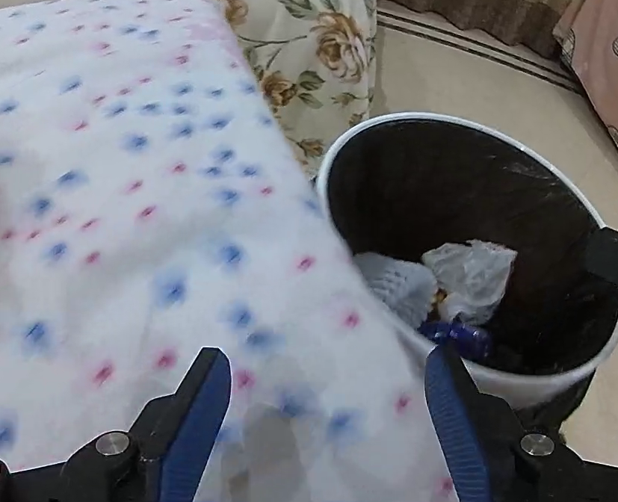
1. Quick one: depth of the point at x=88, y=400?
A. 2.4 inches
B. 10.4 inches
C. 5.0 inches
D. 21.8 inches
C
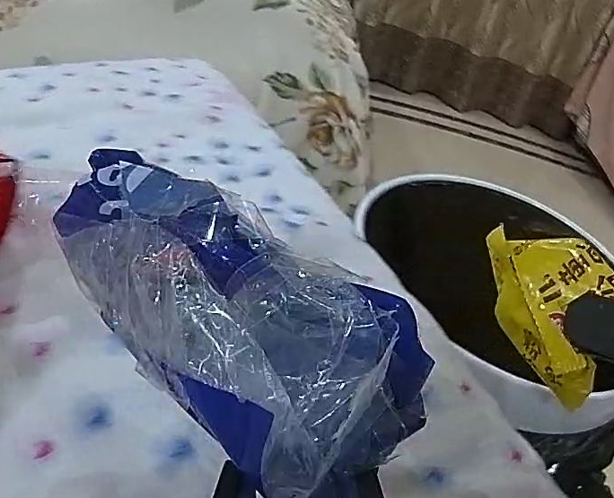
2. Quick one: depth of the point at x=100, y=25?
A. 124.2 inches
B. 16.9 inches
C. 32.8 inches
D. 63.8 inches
C
